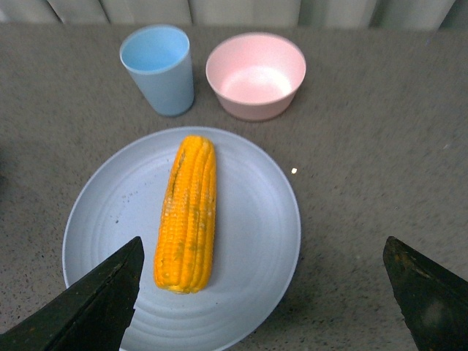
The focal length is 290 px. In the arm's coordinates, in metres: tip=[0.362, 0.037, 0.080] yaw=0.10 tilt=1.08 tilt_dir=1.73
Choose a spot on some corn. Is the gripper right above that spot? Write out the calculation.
Corn: pixel (184, 248)
Spot straight below the gripper: (261, 309)
Gap right in the picture ≈ -0.060 m
Gap up in the picture ≈ 0.042 m
Picture right, in the arm's axes = (cos(yaw), sin(yaw)) = (cos(0.10), sin(0.10)) = (0.995, 0.100)
Picture up, in the arm's axes = (-sin(yaw), cos(yaw)) = (-0.100, 0.995)
Move = gap right × picture right + gap up × picture up = -0.060 × (0.995, 0.100) + 0.042 × (-0.100, 0.995) = (-0.064, 0.036) m
Target = tip + move = (0.362, 0.037) + (-0.064, 0.036) = (0.298, 0.073) m
Distance to move = √((-0.064)² + 0.036²) = 0.073 m
Lined up (within 0.02 m)? 0.073 ≥ 0.02, so no
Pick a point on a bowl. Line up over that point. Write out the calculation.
Bowl: pixel (256, 69)
Spot straight below the gripper: (261, 309)
Gap right in the picture ≈ 0.004 m
Gap up in the picture ≈ 0.302 m
Picture right, in the arm's axes = (cos(yaw), sin(yaw)) = (cos(0.10), sin(0.10)) = (0.995, 0.100)
Picture up, in the arm's axes = (-sin(yaw), cos(yaw)) = (-0.100, 0.995)
Move = gap right × picture right + gap up × picture up = 0.004 × (0.995, 0.100) + 0.302 × (-0.100, 0.995) = (-0.026, 0.301) m
Target = tip + move = (0.362, 0.037) + (-0.026, 0.301) = (0.336, 0.338) m
Distance to move = √((-0.026)² + 0.301²) = 0.302 m
Already lined up (within 0.02 m)? 0.302 ≥ 0.02, so no
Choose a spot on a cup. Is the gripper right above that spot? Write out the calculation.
Cup: pixel (155, 53)
Spot straight below the gripper: (261, 309)
Gap right in the picture ≈ -0.116 m
Gap up in the picture ≈ 0.277 m
Picture right, in the arm's axes = (cos(yaw), sin(yaw)) = (cos(0.10), sin(0.10)) = (0.995, 0.100)
Picture up, in the arm's axes = (-sin(yaw), cos(yaw)) = (-0.100, 0.995)
Move = gap right × picture right + gap up × picture up = -0.116 × (0.995, 0.100) + 0.277 × (-0.100, 0.995) = (-0.143, 0.264) m
Target = tip + move = (0.362, 0.037) + (-0.143, 0.264) = (0.219, 0.301) m
Distance to move = √((-0.143)² + 0.264²) = 0.300 m
Lined up (within 0.02 m)? 0.300 ≥ 0.02, so no
